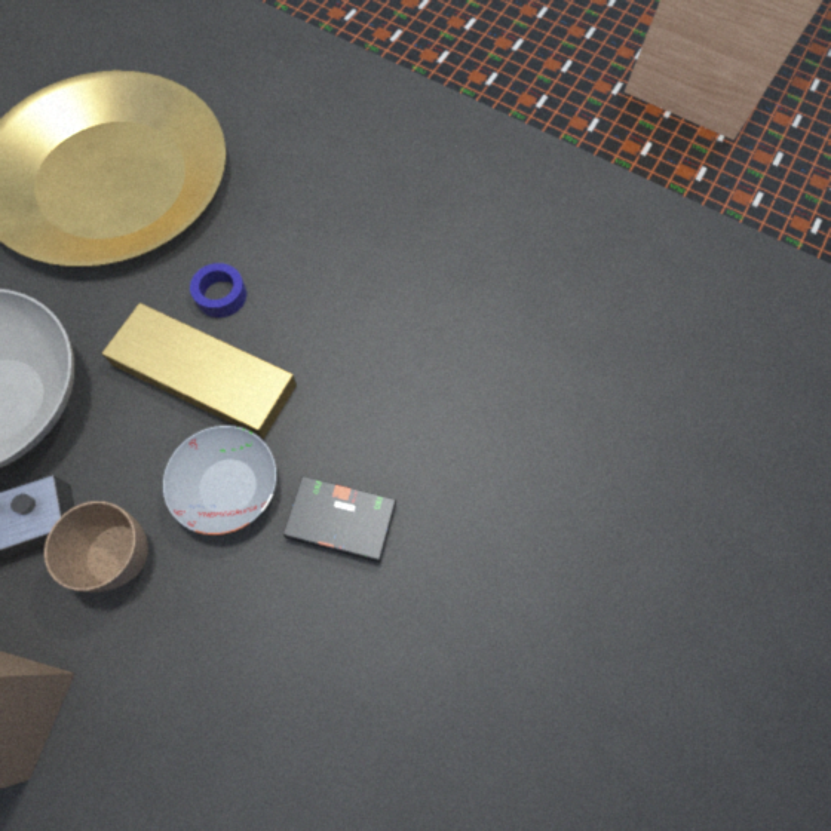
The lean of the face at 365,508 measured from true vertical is 90°.
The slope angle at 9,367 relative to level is 2°.
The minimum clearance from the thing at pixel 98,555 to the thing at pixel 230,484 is 2.4cm.
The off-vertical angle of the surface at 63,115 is 63°.
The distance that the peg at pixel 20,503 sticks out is 0.7cm.
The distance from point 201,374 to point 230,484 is 9.9cm.
